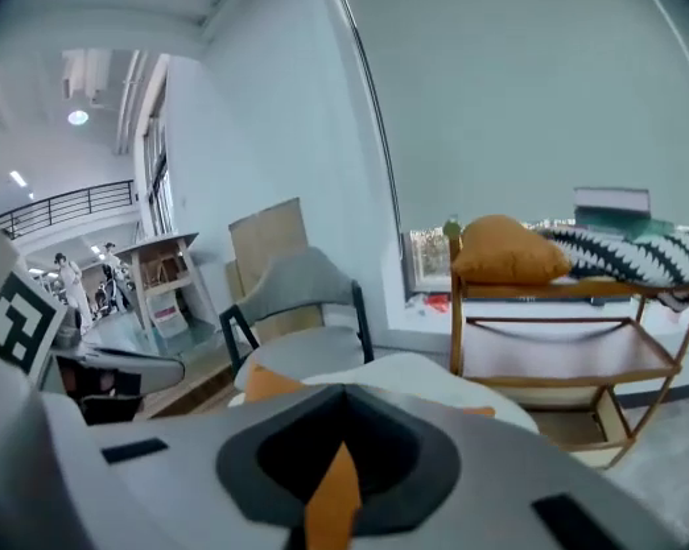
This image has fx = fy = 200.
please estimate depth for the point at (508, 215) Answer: ~64.6 cm
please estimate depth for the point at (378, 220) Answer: ~75.9 cm
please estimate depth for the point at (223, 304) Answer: ~144.4 cm
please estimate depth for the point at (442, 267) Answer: ~94.1 cm
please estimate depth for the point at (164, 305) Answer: ~141.3 cm
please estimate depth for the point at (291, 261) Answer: ~91.1 cm
